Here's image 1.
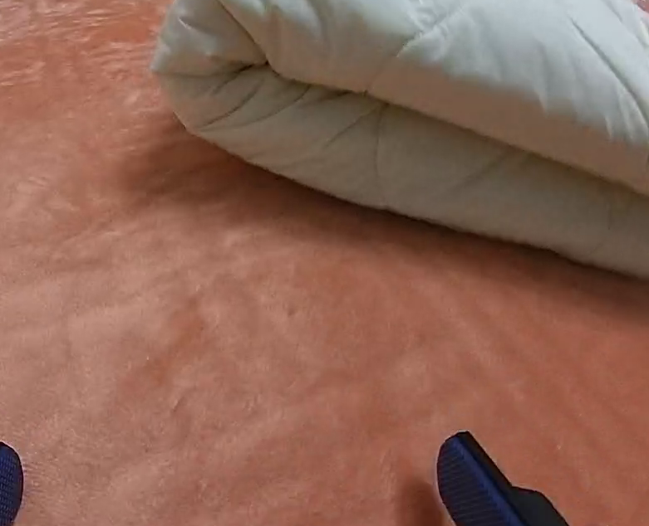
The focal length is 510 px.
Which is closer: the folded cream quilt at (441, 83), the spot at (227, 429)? The spot at (227, 429) is closer to the camera.
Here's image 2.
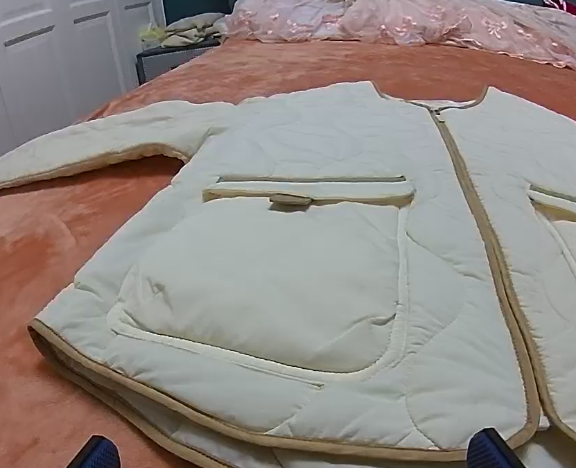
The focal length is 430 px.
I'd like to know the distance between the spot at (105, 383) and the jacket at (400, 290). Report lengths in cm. Looks like 15.1 centimetres.
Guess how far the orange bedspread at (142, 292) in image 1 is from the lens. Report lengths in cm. That's 14.8 centimetres.
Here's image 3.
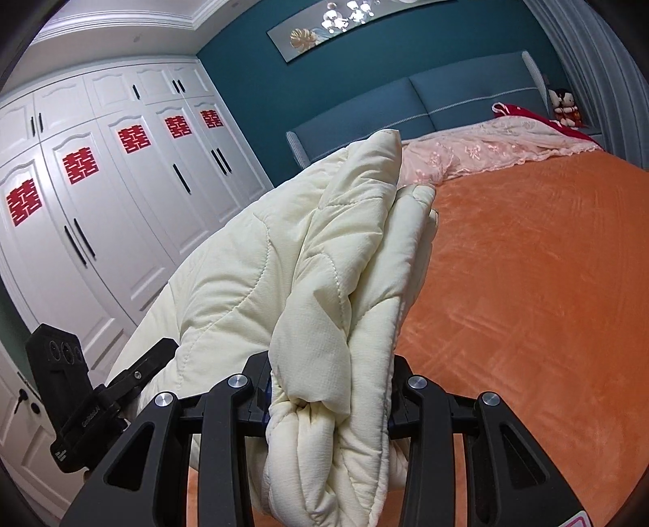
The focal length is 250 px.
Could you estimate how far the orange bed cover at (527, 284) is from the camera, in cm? It's 37.8 centimetres away.
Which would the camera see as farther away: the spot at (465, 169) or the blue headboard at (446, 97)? I think the blue headboard at (446, 97).
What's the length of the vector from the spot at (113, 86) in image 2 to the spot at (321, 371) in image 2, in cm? 186.5 centimetres
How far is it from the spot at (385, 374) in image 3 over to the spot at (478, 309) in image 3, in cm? I'd say 42.3 centimetres.
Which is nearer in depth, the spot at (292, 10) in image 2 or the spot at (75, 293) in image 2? the spot at (75, 293) in image 2
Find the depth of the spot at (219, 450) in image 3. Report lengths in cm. The camera is 4.9 centimetres from the spot at (219, 450) in image 3.
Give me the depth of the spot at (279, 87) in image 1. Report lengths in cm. Around 16.5 centimetres.
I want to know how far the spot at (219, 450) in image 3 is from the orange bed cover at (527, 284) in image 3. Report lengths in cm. Somewhere around 53.2 centimetres.
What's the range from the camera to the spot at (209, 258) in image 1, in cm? About 16.3 centimetres.
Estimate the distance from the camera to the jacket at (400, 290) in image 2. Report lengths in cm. Approximately 20.7 centimetres.
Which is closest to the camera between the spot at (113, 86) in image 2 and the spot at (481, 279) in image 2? That's the spot at (481, 279) in image 2.
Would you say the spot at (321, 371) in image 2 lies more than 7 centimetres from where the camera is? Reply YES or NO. YES
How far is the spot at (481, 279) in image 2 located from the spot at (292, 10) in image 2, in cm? That's roughly 143.3 centimetres.
